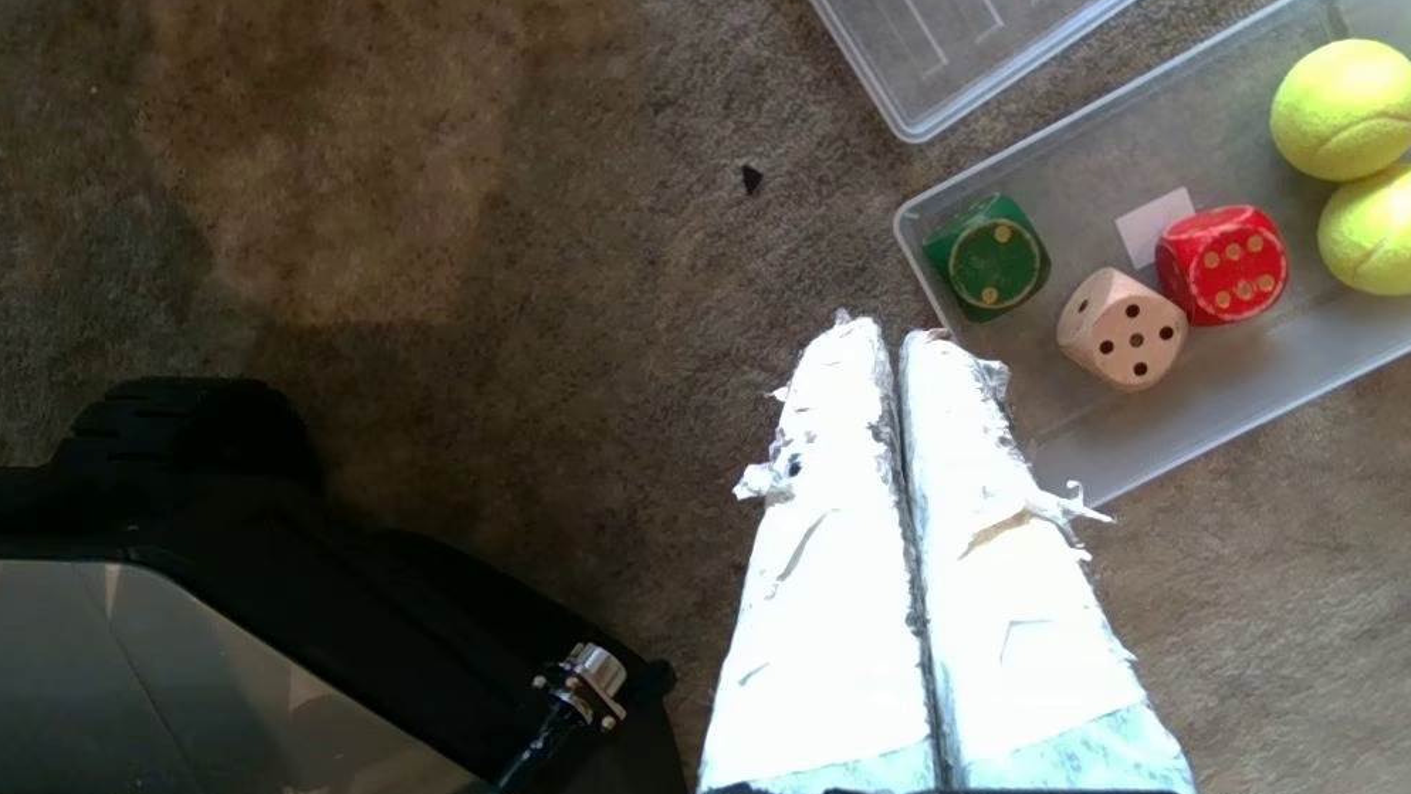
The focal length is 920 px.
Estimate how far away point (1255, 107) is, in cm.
47.3
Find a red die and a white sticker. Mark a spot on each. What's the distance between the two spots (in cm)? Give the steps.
Red die: pixel (1222, 264), depth ≈ 44.8 cm
White sticker: pixel (1154, 226), depth ≈ 49.1 cm
Gap in the image plane ≈ 3.3 cm
Depth gap = 49.1 - 44.8 = 4.3 cm
Total distance = sqrt(gap in the image plane^2 + depth gap^2) = sqrt(3.3^2 + 4.3^2) = 5.4 cm
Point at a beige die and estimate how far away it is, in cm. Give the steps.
Pixel: (1123, 328)
Edge pixels: (1097, 374), (1149, 288)
Span in pixels = sqrt((1149 - 1097)^2 + (374 - 288)^2) = 100 px
Physical span ≈ 4.9 cm
Depth = focal length * physical span / span in pixels = 920 * 4.9 / 100 = 45.1 cm
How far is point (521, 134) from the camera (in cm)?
48.8
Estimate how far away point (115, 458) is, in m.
0.426
